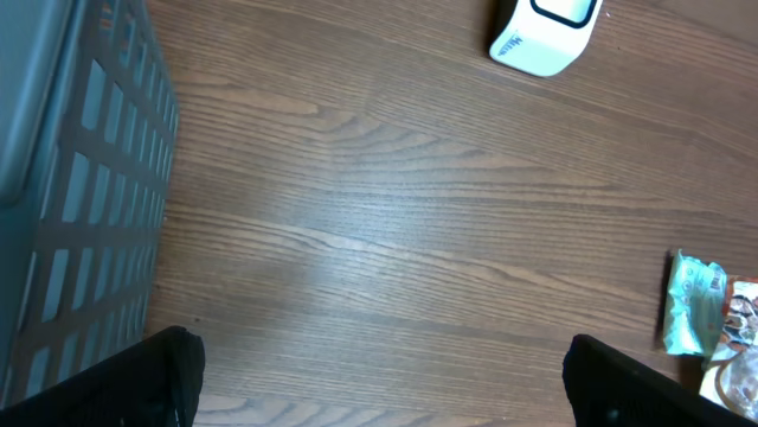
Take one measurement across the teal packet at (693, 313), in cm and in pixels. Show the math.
True size ≈ 11.3 cm
Edges: (690, 353), (699, 260)
Size in pixels = √((699 − 690)² + (353 − 260)²) = 93 px
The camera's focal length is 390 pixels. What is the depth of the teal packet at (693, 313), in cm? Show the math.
Depth = focal length × true size / size in pixels = 390 × 11.3 / 93 = 47.4 cm
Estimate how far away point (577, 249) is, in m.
0.45
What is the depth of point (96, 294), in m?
0.18
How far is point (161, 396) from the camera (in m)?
0.08
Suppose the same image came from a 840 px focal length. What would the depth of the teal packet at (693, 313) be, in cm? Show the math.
Depth = focal length × true size / size in pixels = 840 × 11.3 / 93 = 102.1 cm
